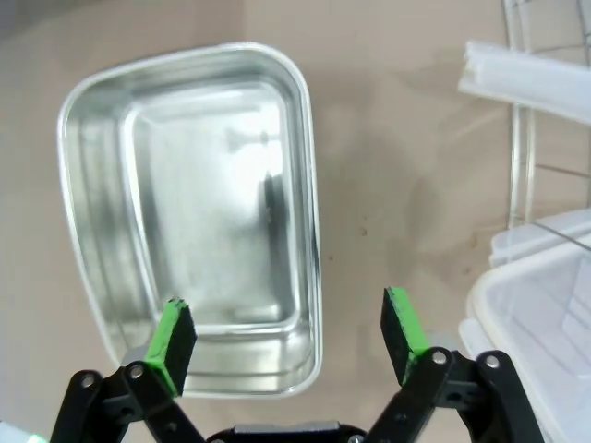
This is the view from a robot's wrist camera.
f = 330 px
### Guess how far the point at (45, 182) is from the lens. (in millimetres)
202 millimetres

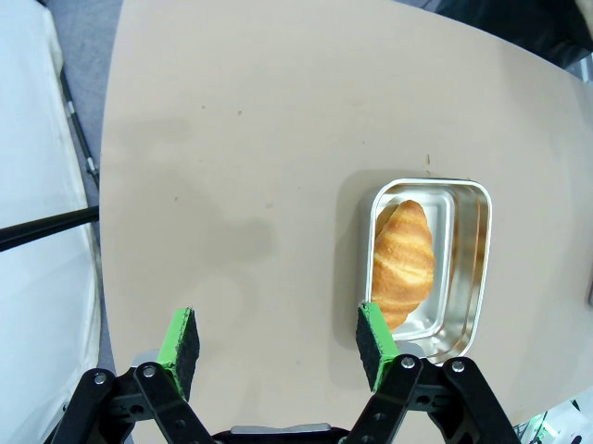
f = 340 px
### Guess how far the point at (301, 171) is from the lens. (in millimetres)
300 millimetres

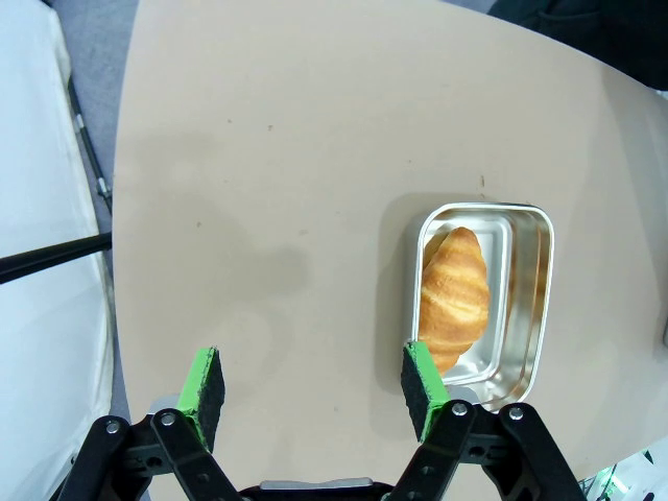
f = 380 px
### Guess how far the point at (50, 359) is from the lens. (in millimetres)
866 millimetres

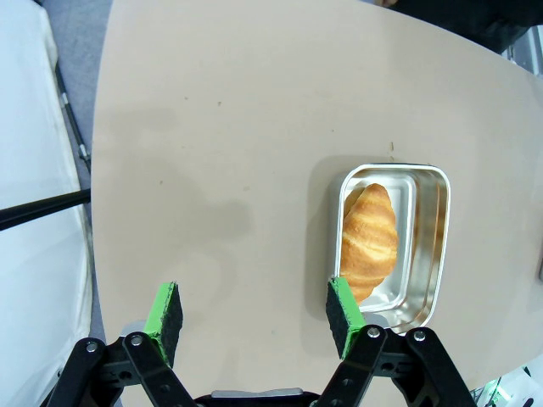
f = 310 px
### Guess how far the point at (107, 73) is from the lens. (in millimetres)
259 millimetres

